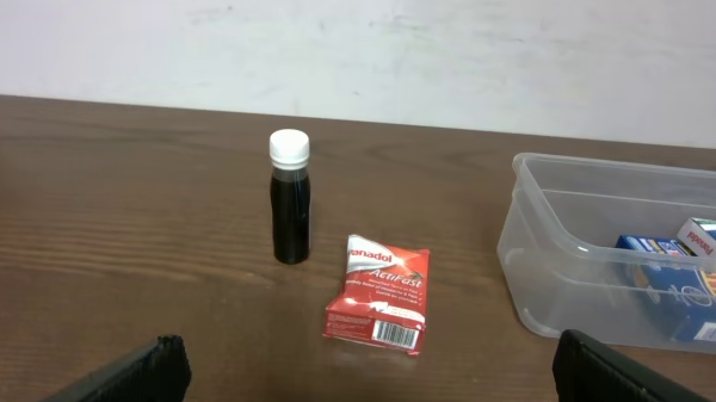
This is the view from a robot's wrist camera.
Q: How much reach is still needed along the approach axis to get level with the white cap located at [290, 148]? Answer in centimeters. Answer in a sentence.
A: To be level with the white cap located at [290, 148], the gripper must still advance 20.5 cm.
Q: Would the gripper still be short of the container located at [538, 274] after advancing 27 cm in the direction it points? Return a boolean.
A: False
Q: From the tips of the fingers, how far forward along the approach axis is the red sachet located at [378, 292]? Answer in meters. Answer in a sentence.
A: Measured along the approach axis, the fingertips are short of the red sachet located at [378, 292] by 0.153 m.
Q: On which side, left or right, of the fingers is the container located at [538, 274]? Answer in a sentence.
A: To center on the container located at [538, 274], the arm must translate right.
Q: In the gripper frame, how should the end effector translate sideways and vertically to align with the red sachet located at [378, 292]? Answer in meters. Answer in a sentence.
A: To center the red sachet located at [378, 292] on the tool axis, the gripper moves 0.012 m to the right and 0.099 m down.
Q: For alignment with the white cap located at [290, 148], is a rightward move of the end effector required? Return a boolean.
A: False
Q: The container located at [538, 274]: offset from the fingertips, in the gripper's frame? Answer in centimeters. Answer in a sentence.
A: The fingertips will meet the container located at [538, 274] after a gripper-frame move of 13.0 cm to the right, 9.2 cm down and 16.5 cm forward.
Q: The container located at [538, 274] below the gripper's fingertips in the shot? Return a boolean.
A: False.
